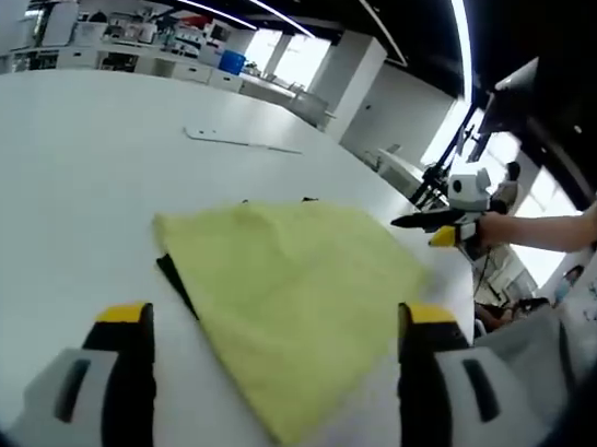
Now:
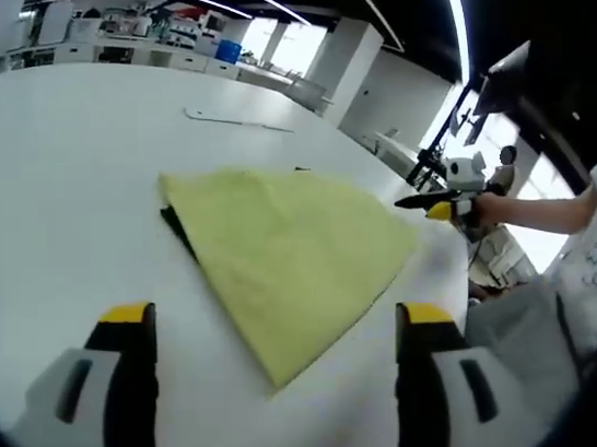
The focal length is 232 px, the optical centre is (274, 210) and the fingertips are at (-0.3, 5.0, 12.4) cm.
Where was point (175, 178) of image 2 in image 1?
[172, 219]
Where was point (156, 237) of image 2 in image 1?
[152, 282]
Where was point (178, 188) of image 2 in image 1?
[176, 231]
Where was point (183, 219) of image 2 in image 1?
[181, 269]
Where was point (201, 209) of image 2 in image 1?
[202, 256]
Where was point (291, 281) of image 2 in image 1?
[298, 337]
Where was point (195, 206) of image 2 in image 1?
[194, 251]
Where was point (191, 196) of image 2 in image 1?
[191, 239]
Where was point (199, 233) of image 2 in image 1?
[199, 285]
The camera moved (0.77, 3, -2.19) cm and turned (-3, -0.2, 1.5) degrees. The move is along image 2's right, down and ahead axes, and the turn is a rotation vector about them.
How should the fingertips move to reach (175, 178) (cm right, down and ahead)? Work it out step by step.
In image 1: (172, 219)
Lens distortion: small
With the camera's turn undone = (172, 219) rotated by (3, 0.2, -1.5) degrees = (173, 209)
Shift in y = 209 - 178 = 31 px
Pixels from centre = 209 - 210 = -1 px
Depth = (focal length * move down - pixels from centre * move ahead) / shift = (232 * 3 - (-1) * (-2.19)) / 31 = (696 - 2.19) / 31 = 693.81 / 31 = 22.4 cm
Right of the camera ≈ -10.3 cm
Down from the camera ≈ -3.3 cm
From the fingertips = (right, down, depth) - fingertips = (-10.3, -3.3, 22.4) - (-0.3, 5.0, 12.4) = (-10.0, -8.3, 10.0) cm
Between the fingers? no
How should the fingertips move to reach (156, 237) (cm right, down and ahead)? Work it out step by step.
In image 1: (152, 282)
Lens distortion: too large to triangulate
Depth by eye ≈ 16.7 cm
Right of the camera ≈ -9.4 cm
Down from the camera ≈ 2.2 cm
From the fingertips = (right, down, depth) - fingertips = (-9.4, 2.2, 16.7) - (-0.3, 5.0, 12.4) = (-9.1, -2.8, 4.3) cm
Between the fingers? no
